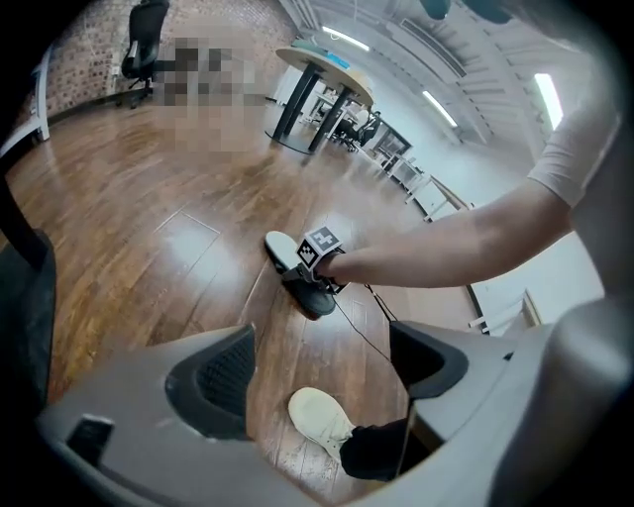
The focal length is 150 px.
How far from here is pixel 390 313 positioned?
0.657m

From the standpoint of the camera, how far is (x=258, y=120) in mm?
1435

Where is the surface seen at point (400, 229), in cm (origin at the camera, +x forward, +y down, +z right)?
(156.8, -27.1, 93.7)

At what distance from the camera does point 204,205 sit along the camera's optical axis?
0.449 m

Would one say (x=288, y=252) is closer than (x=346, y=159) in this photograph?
Yes

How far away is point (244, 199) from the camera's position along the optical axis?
1.879 feet

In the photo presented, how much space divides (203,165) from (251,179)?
248mm

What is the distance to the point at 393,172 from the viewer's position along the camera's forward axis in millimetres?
5149

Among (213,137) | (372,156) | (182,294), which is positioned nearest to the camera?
(182,294)

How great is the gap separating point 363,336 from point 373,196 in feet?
5.616

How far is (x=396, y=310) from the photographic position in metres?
0.697

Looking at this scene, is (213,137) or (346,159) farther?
(346,159)

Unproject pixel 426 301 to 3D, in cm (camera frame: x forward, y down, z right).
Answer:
(93.2, 35.9, 79.4)

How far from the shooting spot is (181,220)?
371 millimetres

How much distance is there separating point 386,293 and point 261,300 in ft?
2.073

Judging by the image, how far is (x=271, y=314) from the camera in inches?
15.07

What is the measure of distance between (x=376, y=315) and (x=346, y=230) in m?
0.504

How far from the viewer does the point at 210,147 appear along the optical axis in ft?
2.168

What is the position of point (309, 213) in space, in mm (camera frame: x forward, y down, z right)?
(771, -209, -47)

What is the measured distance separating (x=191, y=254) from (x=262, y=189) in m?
0.465

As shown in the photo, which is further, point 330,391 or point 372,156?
point 372,156

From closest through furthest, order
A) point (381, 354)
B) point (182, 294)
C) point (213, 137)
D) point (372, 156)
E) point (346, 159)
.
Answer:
point (182, 294), point (381, 354), point (213, 137), point (346, 159), point (372, 156)

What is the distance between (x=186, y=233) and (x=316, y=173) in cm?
109.9
